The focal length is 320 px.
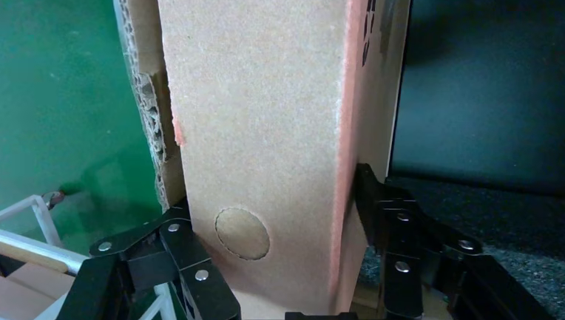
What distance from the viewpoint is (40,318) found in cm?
75.6

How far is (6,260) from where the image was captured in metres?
0.939

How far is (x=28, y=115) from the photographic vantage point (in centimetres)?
104.9

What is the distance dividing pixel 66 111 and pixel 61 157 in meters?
0.207

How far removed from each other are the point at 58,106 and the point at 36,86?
0.088 meters

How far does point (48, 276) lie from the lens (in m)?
0.862

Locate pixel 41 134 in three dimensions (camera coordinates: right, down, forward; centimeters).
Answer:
(-81.8, -8.8, 107.4)

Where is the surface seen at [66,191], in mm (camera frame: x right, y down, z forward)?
(-816, 120, 1188)

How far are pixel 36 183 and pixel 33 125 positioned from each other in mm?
296

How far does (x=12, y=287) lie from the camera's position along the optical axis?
0.824 metres

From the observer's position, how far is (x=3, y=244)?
3.019 feet

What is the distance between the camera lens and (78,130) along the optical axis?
39.36 inches

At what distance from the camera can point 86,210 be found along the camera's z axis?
1203 millimetres

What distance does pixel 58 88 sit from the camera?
3.093 feet

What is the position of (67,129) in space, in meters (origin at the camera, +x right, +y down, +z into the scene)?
(-0.690, -0.097, 1.017)

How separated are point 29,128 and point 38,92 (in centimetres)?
17.8
